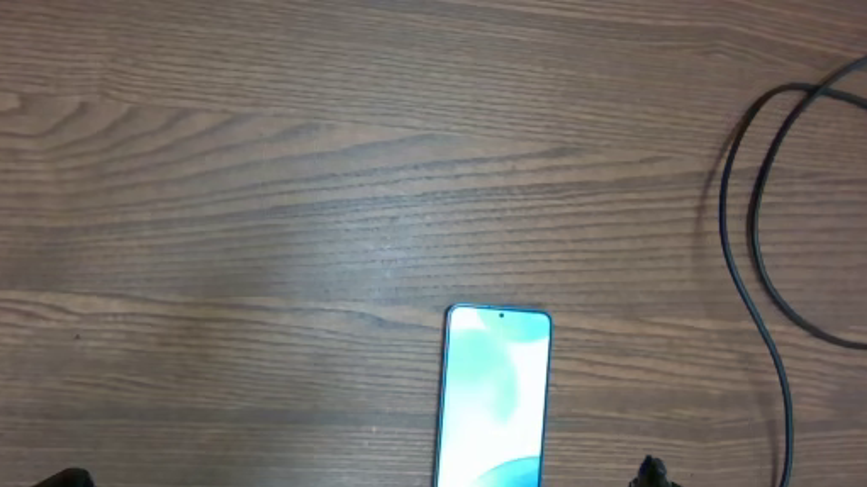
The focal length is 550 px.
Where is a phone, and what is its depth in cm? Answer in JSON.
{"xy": [497, 338], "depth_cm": 37.8}
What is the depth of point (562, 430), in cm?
39.4
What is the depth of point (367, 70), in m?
0.373
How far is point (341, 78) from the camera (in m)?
0.371
